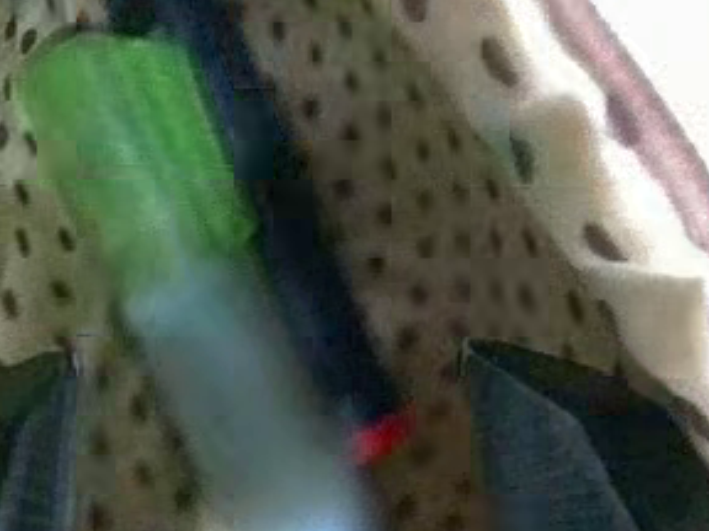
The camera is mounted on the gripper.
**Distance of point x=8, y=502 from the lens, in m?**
I'd estimate 0.067m.

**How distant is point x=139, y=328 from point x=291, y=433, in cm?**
About 2.4cm, straight-line.

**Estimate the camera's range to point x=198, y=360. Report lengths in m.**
0.124m.

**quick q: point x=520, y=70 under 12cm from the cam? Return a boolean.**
True

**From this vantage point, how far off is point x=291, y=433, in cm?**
Somewhere near 12.7cm.

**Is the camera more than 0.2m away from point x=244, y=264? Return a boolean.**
False

